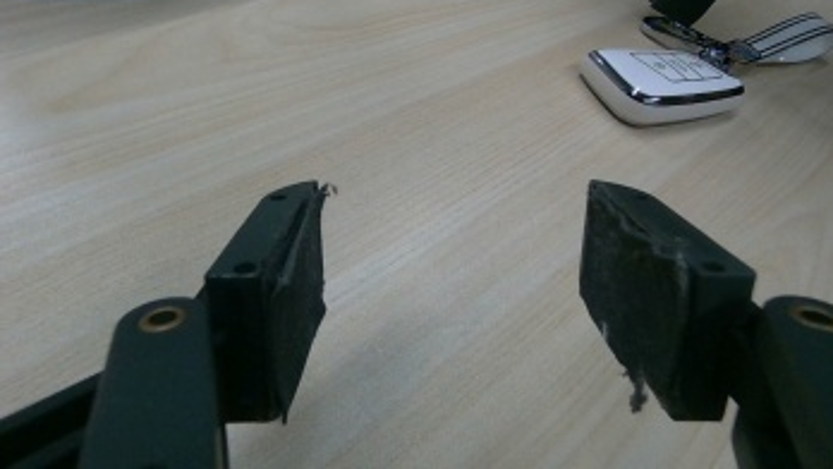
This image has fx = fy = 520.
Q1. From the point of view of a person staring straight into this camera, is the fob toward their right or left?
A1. left

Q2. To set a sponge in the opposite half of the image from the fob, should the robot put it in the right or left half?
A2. left

